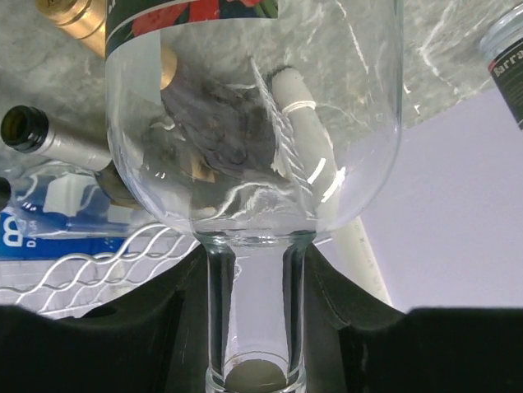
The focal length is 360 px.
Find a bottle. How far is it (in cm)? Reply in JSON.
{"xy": [58, 205], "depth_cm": 36.6}
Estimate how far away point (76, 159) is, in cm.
25.3
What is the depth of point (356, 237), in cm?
64.8
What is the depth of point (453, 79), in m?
0.49
